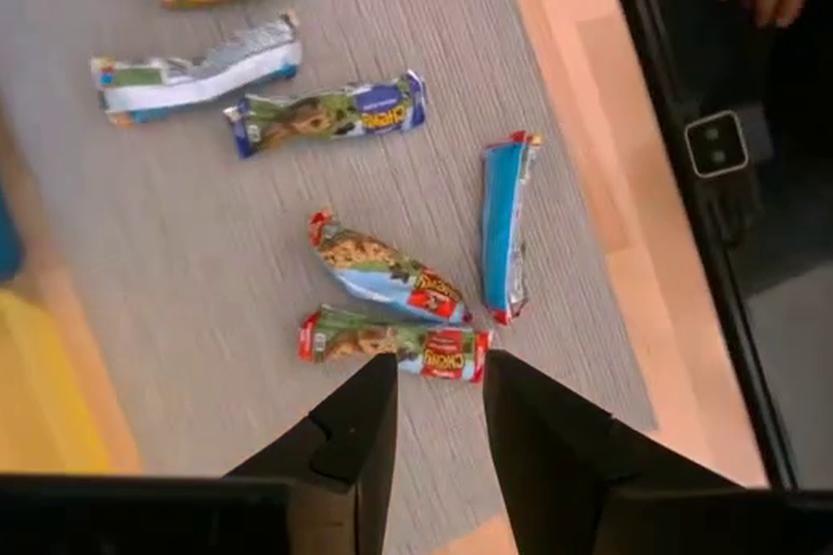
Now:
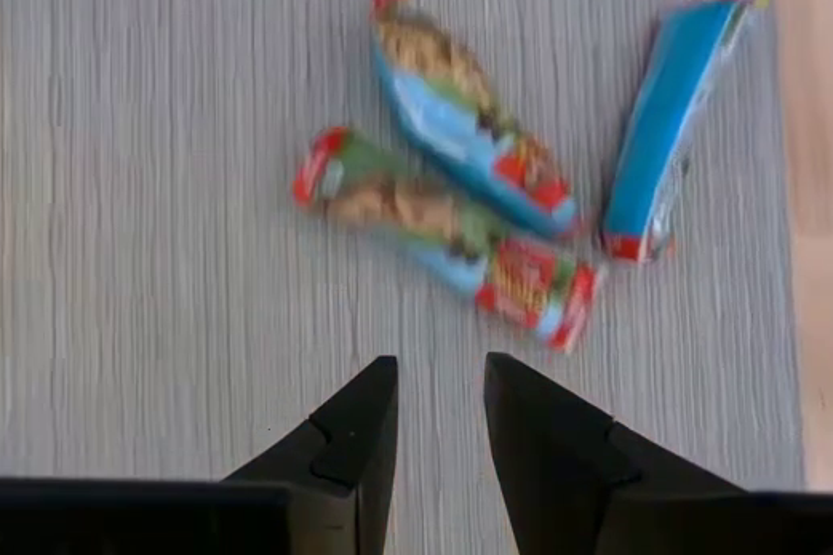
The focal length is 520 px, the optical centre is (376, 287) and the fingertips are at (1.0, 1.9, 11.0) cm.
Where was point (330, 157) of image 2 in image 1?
[314, 330]
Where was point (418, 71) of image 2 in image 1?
[348, 262]
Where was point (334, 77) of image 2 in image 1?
[299, 273]
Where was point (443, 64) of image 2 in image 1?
[361, 253]
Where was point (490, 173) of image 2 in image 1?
[408, 305]
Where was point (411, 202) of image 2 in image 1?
[369, 341]
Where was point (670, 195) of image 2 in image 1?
[518, 271]
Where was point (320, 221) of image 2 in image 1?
[321, 368]
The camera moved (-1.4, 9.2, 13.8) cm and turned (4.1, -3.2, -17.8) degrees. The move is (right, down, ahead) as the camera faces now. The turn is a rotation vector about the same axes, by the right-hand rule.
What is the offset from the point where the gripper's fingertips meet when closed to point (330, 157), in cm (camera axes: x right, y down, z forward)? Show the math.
Match in image 1: (314, 330)
Lens distortion: small
Corrected for the turn = (314, 330) rotated by (-4.1, 3.2, 17.8) degrees = (327, 350)
Shift in y = 350 - 157 = 193 px
Pixels from centre = 350 - 287 = 63 px
Depth = (focal length * move down - pixels from centre * move ahead) / shift = (520 * 9.2 - 63 * 13.8) / 193 = (4784 - 869.4) / 193 = 3914.6 / 193 = 20.3 cm
Right of the camera = (x - centre x) * depth / focal length = (330 - 376) * 20.3 / 520 = -1.8 cm
Down from the camera = (y - centre y) * depth / focal length = (157 - 287) * 20.3 / 520 = -5.1 cm
Offset = (right, down, depth) - fingertips = (-1.8, -5.1, 20.3) - (1.0, 1.9, 11.0) = (-2.8, -7.0, 9.3) cm
Would closing now pinch that exact spot? no
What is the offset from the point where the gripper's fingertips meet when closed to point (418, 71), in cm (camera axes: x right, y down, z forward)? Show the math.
Match in image 1: (348, 262)
Lens distortion: small
Corrected for the turn = (348, 262) rotated by (-4.1, 3.2, 17.8) degrees = (380, 296)
Shift in y = 296 - 71 = 225 px
Pixels from centre = 296 - 287 = 9 px
Depth = (focal length * move down - pixels from centre * move ahead) / shift = (520 * 9.2 - 9 * 13.8) / 225 = (4784 - 124.2) / 225 = 4659.8 / 225 = 20.7 cm
Right of the camera = (x - centre x) * depth / focal length = (418 - 376) * 20.7 / 520 = 1.7 cm
Down from the camera = (y - centre y) * depth / focal length = (71 - 287) * 20.7 / 520 = -8.6 cm
Offset = (right, down, depth) - fingertips = (1.7, -8.6, 20.7) - (1.0, 1.9, 11.0) = (0.7, -10.5, 9.7) cm
Would closing now pinch that exact spot? no
